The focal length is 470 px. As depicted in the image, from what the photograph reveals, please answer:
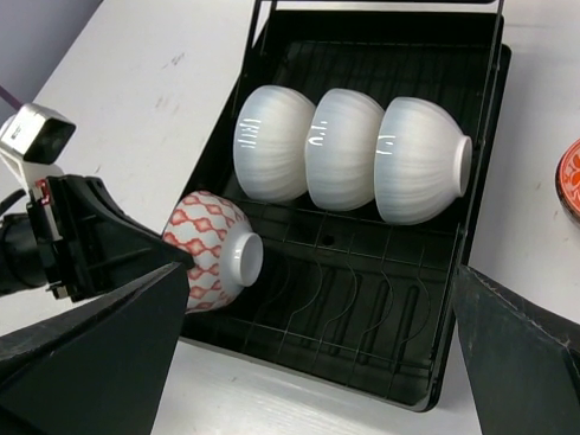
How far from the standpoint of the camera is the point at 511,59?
21.99 inches

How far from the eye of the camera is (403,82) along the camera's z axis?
0.551 metres

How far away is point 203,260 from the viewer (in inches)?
15.75

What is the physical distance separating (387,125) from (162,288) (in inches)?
11.56

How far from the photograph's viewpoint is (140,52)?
79.8 cm

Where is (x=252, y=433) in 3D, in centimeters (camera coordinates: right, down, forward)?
(-3.7, 21.6, 47.0)

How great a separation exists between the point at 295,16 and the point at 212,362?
1.390 ft

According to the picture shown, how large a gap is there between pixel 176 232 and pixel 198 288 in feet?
0.165

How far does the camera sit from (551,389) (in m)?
0.077

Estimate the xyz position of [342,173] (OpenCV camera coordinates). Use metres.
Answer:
(0.046, -0.038, 0.406)

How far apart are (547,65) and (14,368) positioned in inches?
24.35

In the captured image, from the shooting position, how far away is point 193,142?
0.669m

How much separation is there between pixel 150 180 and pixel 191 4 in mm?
347

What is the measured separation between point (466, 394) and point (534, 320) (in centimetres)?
37.6

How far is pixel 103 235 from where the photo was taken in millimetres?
386

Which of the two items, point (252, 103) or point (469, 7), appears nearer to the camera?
point (252, 103)

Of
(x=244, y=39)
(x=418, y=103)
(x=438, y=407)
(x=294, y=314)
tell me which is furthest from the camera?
(x=244, y=39)

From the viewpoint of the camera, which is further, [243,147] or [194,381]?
[194,381]

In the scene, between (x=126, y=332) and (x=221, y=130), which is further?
(x=221, y=130)

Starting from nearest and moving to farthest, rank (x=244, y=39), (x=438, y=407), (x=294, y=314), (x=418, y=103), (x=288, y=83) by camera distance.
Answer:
(x=418, y=103), (x=438, y=407), (x=294, y=314), (x=288, y=83), (x=244, y=39)

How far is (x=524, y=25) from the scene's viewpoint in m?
0.573

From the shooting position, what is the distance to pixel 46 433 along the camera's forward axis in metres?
0.083

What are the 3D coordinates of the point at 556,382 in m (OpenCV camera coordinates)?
(0.045, 0.028, 0.075)
